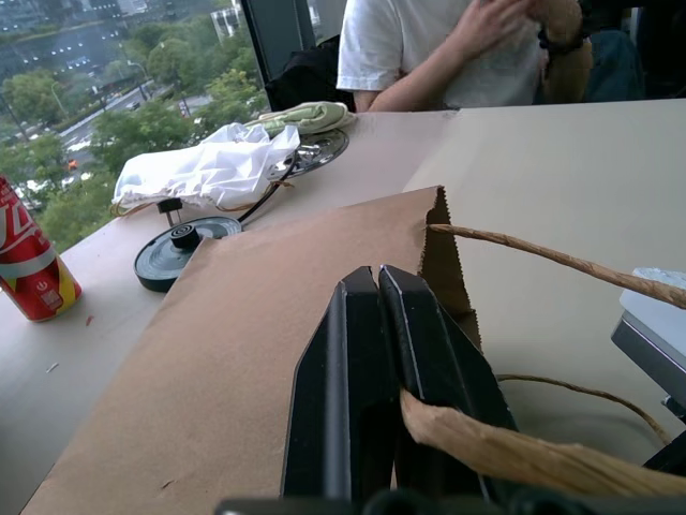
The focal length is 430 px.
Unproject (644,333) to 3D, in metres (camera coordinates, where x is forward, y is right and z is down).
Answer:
(0.146, 0.105, 0.025)

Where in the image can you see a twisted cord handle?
(560,258)

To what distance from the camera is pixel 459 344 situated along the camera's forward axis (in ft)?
0.223

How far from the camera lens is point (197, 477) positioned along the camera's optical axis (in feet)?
0.407

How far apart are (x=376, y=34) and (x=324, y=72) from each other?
0.393ft

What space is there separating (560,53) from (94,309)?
804 millimetres

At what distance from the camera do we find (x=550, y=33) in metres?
0.687

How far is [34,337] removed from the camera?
401 millimetres

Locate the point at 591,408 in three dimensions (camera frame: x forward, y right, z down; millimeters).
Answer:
(220, 130, 76)

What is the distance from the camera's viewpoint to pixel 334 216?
0.212 metres

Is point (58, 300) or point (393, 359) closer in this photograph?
point (393, 359)

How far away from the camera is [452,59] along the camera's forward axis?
722 mm

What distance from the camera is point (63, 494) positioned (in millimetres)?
141

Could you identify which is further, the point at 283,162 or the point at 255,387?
the point at 283,162

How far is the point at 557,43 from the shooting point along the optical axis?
70.0 cm

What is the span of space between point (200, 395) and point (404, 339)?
0.360ft

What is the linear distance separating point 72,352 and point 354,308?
38.6cm

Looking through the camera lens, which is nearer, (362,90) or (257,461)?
(257,461)
